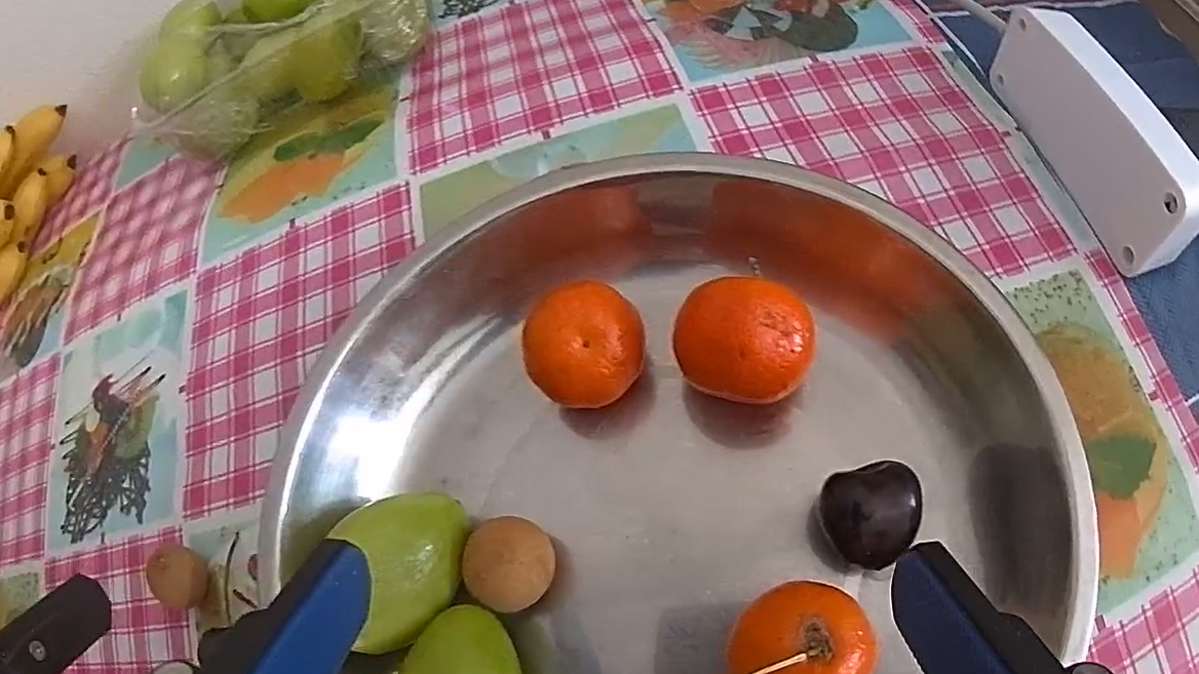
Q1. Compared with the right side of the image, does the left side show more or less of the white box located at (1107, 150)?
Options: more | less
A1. less

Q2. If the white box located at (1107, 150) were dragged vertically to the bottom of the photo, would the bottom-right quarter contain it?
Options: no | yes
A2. yes

